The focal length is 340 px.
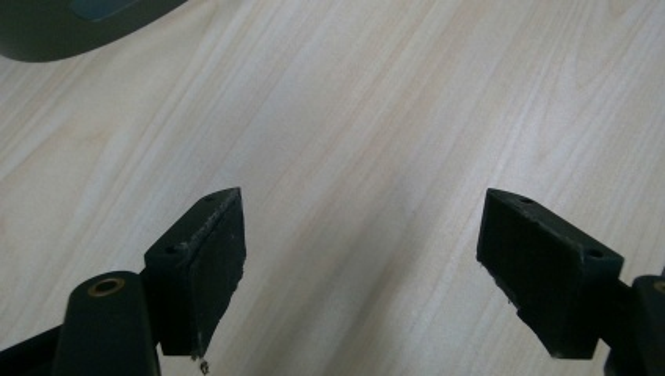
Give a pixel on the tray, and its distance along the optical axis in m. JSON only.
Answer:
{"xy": [71, 30], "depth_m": 0.139}

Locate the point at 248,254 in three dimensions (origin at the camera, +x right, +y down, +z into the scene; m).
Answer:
(-0.035, 0.028, 0.142)

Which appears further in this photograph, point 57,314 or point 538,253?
point 57,314

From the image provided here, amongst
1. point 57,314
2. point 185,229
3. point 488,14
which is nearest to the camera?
point 185,229

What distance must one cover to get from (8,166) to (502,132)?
0.707ft

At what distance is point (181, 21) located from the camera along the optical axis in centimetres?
15.6

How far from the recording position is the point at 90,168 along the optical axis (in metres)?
0.145

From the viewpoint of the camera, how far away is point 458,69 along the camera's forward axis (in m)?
0.157

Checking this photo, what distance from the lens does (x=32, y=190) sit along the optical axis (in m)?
0.143

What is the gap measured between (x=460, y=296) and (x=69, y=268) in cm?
16.2

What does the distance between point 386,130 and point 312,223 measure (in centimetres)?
5.2

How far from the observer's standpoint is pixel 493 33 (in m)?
0.161

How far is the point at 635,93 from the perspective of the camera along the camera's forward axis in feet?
0.522

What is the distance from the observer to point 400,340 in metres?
0.139

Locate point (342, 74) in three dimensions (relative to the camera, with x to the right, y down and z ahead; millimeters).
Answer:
(5, -52, 155)

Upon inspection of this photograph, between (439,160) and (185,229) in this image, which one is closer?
(185,229)

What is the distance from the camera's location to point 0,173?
143 millimetres
